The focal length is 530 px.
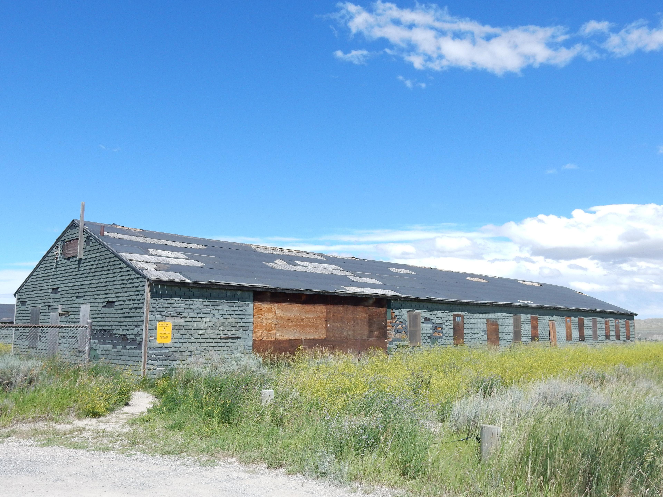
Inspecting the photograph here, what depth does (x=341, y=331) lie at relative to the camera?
67.6ft

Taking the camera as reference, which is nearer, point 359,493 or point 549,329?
point 359,493

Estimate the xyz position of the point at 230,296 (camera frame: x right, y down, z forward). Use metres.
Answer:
(-3.37, 1.59, 17.64)

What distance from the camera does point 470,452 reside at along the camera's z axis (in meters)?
7.16

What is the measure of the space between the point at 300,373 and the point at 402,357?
308 inches

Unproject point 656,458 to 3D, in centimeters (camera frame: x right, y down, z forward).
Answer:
(399, 258, 650)

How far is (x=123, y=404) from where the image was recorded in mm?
11688

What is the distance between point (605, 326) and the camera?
36.8 m

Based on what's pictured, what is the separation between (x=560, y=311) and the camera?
32875mm

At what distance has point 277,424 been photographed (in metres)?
8.94

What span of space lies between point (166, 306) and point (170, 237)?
769 cm

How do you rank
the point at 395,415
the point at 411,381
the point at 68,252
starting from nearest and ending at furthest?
the point at 395,415, the point at 411,381, the point at 68,252

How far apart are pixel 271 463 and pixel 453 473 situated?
2385 millimetres

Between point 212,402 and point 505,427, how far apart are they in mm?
5096

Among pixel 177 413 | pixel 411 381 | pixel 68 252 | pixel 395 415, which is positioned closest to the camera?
pixel 395 415

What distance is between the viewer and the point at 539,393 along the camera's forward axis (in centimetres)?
977

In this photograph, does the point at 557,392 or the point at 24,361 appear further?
the point at 24,361

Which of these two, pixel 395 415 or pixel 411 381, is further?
pixel 411 381

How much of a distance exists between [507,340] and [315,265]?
11.2 m

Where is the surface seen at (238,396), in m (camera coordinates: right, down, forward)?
(-1.74, 2.76, 9.86)

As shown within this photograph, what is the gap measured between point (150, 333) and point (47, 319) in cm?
844

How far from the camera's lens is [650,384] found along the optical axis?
491 inches

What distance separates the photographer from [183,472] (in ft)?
22.2
